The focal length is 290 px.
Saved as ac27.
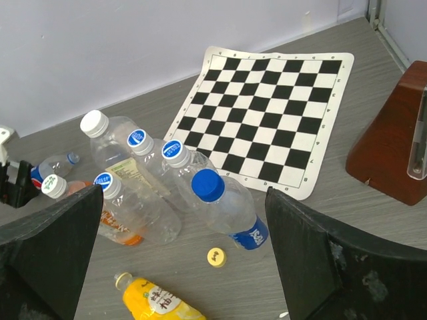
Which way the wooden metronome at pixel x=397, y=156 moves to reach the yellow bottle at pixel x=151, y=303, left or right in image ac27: left.
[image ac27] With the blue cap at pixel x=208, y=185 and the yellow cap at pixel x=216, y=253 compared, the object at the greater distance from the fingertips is the yellow cap.
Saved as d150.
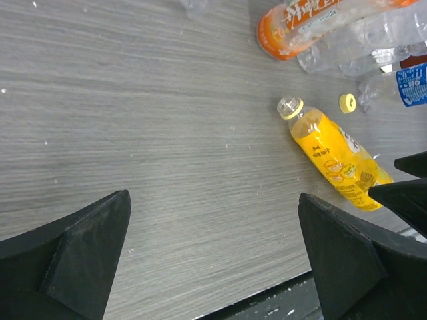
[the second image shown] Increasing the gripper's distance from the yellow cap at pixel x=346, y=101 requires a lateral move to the left.
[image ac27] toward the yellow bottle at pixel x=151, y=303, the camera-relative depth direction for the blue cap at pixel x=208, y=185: farther
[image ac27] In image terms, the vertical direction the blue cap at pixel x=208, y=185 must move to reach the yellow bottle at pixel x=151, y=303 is down.
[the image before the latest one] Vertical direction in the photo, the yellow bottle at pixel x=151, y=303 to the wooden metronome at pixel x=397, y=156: up.
